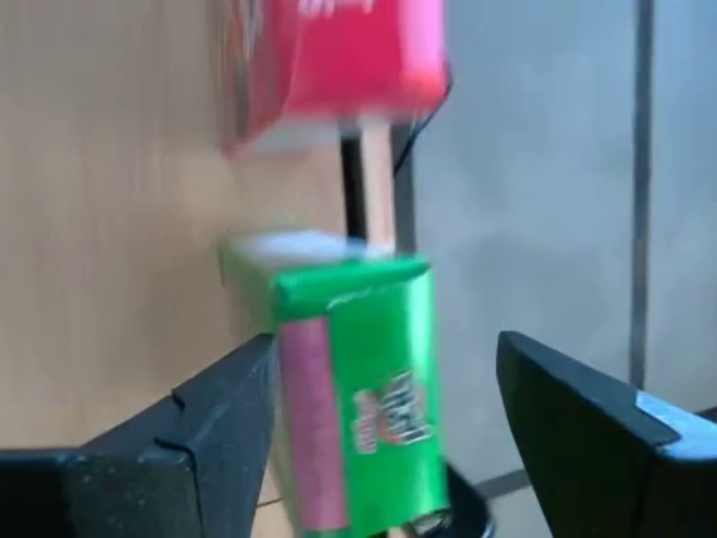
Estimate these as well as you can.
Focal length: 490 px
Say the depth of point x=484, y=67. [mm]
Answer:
1303 mm.
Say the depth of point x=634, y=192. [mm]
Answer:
1561 mm.
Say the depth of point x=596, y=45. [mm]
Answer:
1437 mm.
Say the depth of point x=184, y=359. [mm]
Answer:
222 mm.
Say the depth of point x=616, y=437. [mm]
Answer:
67 mm.
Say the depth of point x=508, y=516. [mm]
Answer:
1526 mm.
